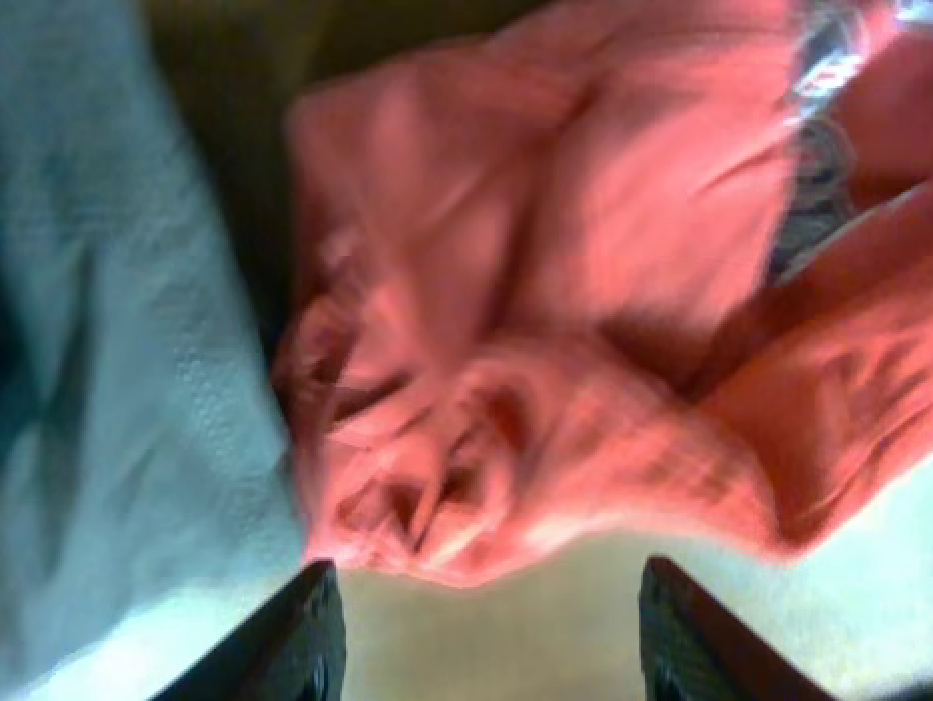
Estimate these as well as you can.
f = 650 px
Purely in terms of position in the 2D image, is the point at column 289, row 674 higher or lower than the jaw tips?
Lower.

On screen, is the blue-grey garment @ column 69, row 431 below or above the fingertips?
Above.

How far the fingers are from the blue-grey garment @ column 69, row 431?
3.9 inches.

